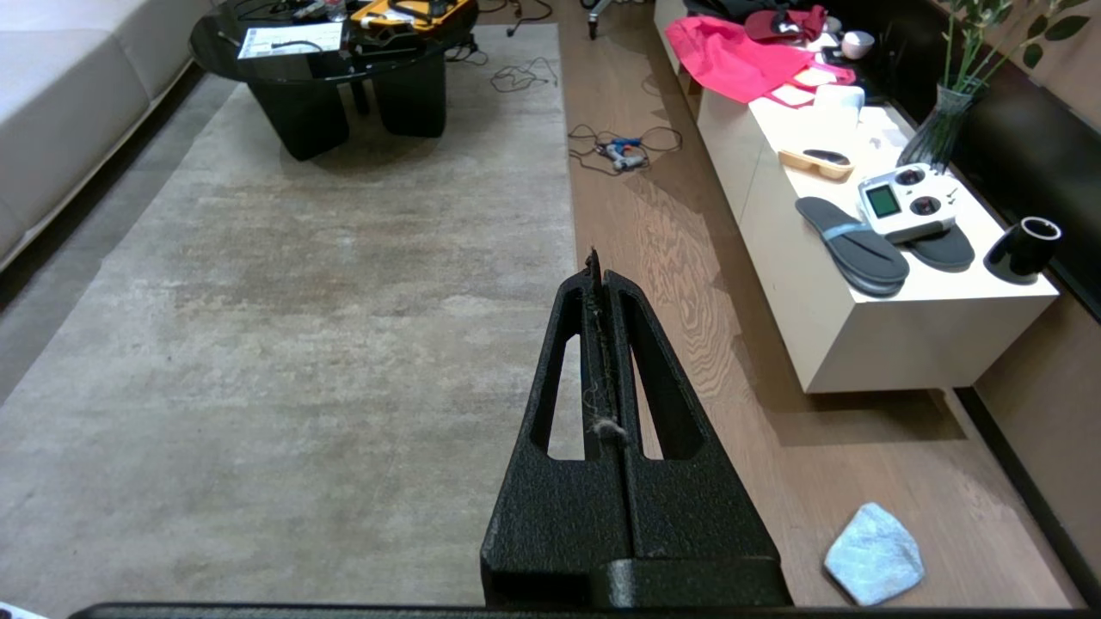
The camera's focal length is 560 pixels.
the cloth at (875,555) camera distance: 1.027 m
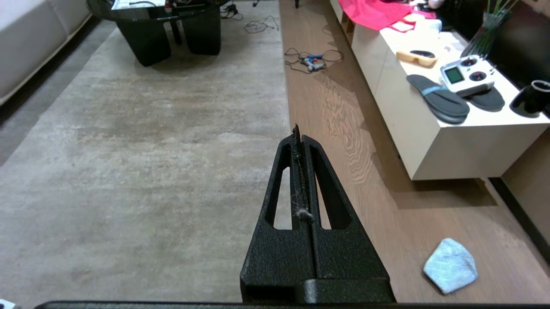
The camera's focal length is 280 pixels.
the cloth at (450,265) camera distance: 0.945 m
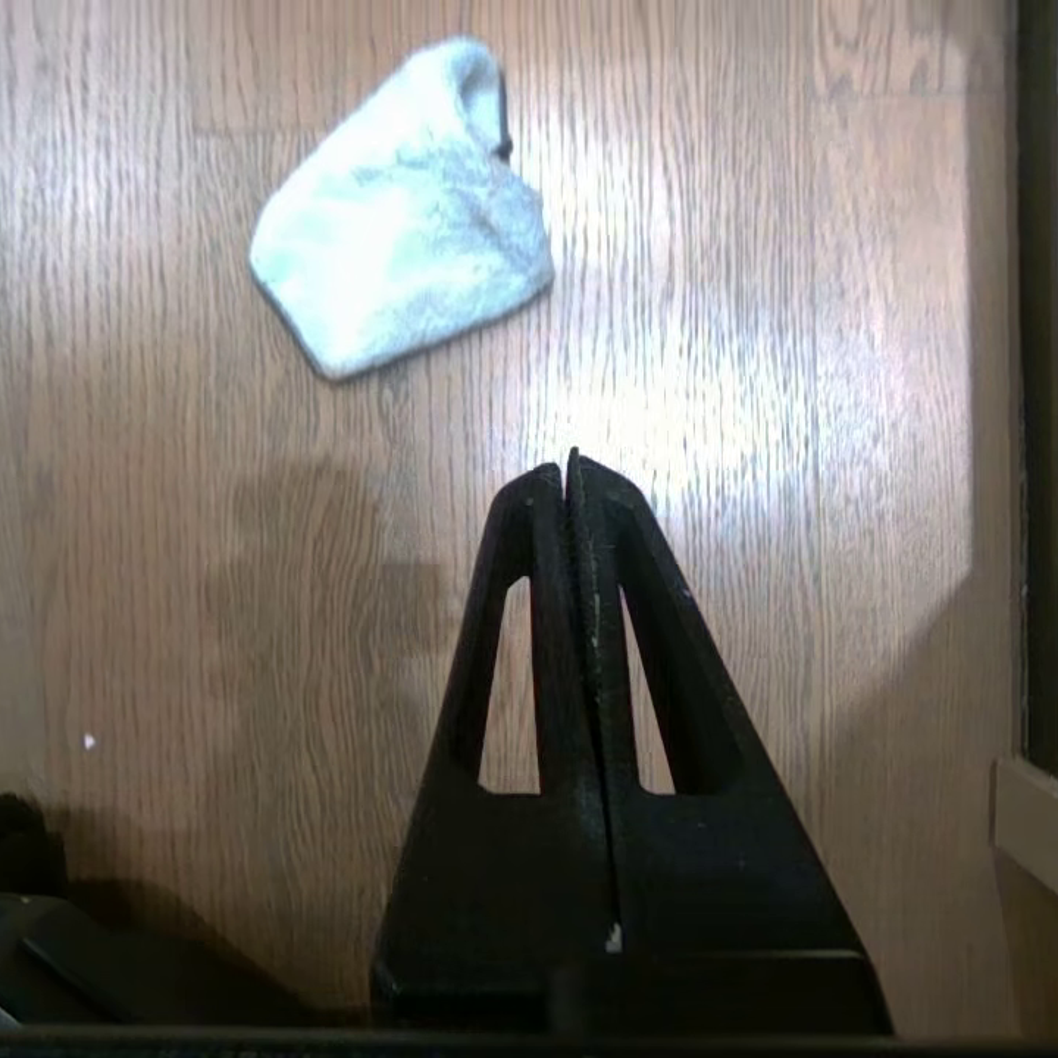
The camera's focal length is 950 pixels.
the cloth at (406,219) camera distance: 0.531 m
